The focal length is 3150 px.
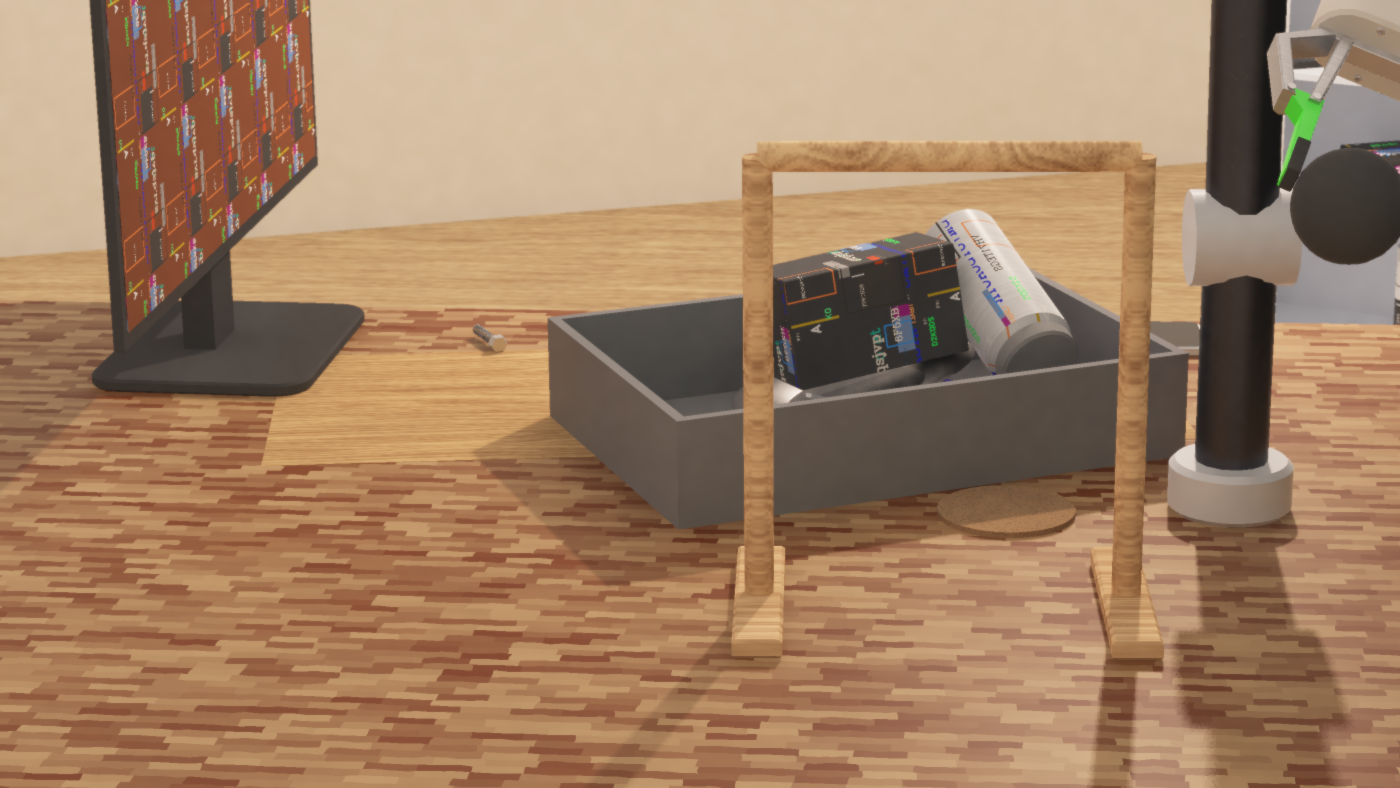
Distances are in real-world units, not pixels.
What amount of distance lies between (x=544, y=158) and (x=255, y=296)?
69.7 cm

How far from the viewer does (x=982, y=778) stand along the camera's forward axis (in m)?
1.699

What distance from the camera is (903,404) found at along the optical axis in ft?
6.913

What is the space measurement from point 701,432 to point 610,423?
133 mm

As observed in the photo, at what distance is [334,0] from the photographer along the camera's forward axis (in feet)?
17.892

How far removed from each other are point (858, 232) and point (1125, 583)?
143.23 inches

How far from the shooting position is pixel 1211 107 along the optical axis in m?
2.015

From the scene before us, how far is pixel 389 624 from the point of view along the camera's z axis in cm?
191.8

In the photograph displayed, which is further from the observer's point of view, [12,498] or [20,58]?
[20,58]

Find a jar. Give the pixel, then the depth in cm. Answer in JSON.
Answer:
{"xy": [1003, 299], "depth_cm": 220.4}

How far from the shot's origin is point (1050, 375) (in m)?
2.143

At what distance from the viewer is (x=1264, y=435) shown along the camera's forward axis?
6.786 feet

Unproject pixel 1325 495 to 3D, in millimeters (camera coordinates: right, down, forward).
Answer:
(422, 68, 2122)

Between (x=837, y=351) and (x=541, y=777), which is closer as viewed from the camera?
(x=541, y=777)

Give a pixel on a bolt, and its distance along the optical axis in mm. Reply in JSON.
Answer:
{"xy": [491, 339], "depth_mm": 2451}

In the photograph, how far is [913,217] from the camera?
562.4 cm

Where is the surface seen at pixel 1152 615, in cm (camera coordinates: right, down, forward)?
(27.1, 13.3, 188.8)

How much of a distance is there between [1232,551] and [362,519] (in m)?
0.572
